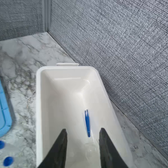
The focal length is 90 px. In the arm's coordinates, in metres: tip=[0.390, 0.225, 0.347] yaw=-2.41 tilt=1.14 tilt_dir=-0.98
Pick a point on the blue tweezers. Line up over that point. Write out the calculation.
Blue tweezers: at (87, 123)
Going straight down, the gripper lands at: (54, 151)
Gap right in the image ≈ 0.131 m
Gap up in the image ≈ 0.096 m
Image right, in the arm's axes = (cos(yaw), sin(yaw)) = (cos(-2.41), sin(-2.41)) = (-0.744, -0.668)
Image up, in the arm's axes = (-sin(yaw), cos(yaw)) = (0.668, -0.744)
Move = gap right × image right + gap up × image up = 0.131 × (-0.744, -0.668) + 0.096 × (0.668, -0.744) = (-0.033, -0.159) m
Goal = tip + move = (0.390, 0.225) + (-0.033, -0.159) = (0.357, 0.066) m
Distance to move = √((-0.033)² + (-0.159)²) = 0.162 m
Lined up before the move (within 0.02 m)? 0.162 ≥ 0.02, so no
